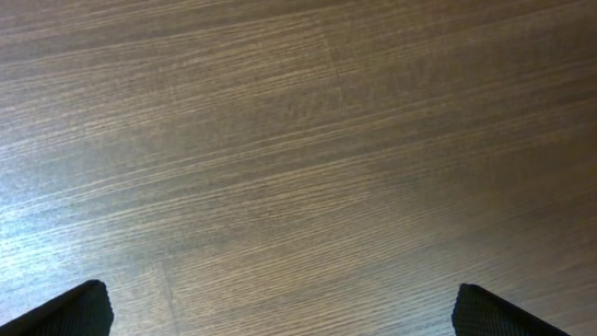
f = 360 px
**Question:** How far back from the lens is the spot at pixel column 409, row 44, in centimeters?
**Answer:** 28.3 centimeters

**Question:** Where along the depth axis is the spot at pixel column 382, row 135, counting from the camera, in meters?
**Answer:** 0.279 meters

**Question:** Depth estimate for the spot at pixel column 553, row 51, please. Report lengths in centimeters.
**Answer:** 29.6 centimeters

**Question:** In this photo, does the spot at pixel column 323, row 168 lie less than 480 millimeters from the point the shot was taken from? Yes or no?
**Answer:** yes

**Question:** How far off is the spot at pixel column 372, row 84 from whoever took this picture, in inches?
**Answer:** 11.0 inches

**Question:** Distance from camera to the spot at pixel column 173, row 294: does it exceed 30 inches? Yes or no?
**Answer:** no

